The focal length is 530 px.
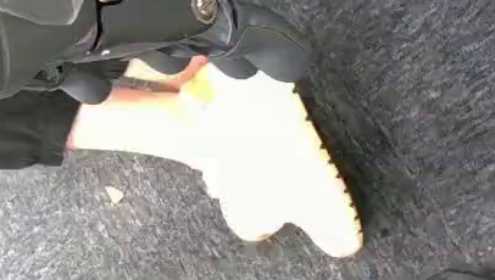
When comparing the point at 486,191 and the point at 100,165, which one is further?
the point at 100,165

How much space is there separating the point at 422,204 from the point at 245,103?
0.764 feet

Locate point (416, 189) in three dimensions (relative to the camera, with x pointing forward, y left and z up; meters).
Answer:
(0.605, -0.184, -0.056)

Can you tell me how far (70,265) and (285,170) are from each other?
1.571 ft

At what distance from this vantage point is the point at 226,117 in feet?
1.75

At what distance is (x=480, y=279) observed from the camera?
566mm

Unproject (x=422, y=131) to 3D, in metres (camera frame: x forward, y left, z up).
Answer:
(0.606, -0.188, 0.006)

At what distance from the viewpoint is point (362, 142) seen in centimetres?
63.5

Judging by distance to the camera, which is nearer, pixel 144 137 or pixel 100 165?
pixel 144 137

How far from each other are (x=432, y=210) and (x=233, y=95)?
0.839 feet

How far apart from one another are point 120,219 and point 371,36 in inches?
17.32

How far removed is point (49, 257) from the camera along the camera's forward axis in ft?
2.83

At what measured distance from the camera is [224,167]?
1.829 feet

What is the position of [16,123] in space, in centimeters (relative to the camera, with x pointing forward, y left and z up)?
(47.1, 21.5, 1.6)

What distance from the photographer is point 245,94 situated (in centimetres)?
53.4

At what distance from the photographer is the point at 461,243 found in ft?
1.91

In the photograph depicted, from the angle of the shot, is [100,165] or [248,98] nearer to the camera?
[248,98]

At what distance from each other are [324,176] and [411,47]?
0.18 meters

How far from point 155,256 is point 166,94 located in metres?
0.32

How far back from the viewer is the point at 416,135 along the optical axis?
60.8 centimetres

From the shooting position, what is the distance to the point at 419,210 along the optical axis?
1.977ft
